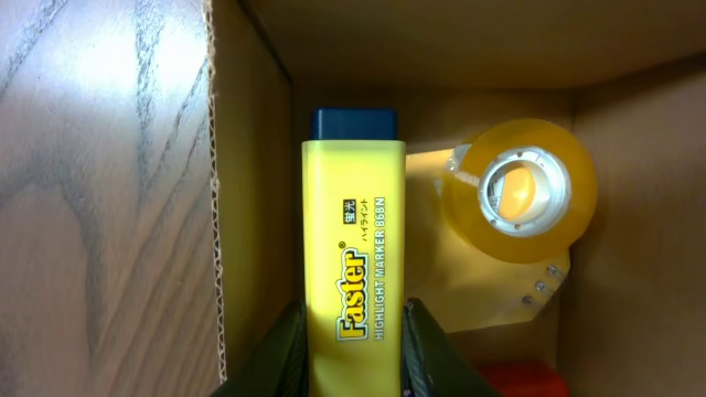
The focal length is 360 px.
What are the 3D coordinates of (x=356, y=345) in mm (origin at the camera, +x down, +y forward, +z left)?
(35, 83, -2)

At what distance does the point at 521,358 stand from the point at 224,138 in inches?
6.93

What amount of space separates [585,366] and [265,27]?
0.606 ft

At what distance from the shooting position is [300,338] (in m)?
0.079

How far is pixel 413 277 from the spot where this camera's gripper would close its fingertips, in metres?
0.068

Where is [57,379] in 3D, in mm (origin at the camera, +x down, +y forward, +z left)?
(88, 171, 141)

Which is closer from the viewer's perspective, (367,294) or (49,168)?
(367,294)

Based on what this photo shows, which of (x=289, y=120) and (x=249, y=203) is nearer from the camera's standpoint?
(x=249, y=203)

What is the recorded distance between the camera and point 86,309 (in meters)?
0.168

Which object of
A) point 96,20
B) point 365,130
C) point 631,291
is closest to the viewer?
point 365,130

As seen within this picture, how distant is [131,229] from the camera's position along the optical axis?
16.5cm

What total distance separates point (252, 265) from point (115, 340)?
131mm

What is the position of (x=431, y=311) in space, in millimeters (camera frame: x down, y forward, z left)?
(51, 159, -37)

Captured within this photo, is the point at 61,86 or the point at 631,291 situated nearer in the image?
the point at 631,291

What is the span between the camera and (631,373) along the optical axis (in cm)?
13.3

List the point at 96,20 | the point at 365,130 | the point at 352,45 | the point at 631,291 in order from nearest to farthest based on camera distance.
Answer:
the point at 365,130 → the point at 352,45 → the point at 631,291 → the point at 96,20

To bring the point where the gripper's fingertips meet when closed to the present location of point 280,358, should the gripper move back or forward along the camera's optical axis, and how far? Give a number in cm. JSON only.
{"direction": "back", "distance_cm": 2.9}

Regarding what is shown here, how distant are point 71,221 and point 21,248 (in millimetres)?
26

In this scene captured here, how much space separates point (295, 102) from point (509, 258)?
0.108 m

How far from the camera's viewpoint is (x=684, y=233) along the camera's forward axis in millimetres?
112

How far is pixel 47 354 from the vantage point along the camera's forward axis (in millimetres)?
170

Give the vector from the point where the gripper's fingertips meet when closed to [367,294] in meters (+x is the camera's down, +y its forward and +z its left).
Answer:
(-0.012, -0.012, -0.004)

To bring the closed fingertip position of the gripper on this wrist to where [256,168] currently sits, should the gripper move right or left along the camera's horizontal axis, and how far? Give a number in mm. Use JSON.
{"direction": "left", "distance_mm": 24}

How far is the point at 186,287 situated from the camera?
168 millimetres

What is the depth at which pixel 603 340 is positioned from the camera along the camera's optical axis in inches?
5.73

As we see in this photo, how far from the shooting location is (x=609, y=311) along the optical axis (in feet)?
0.466

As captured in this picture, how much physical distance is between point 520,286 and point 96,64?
21.0cm
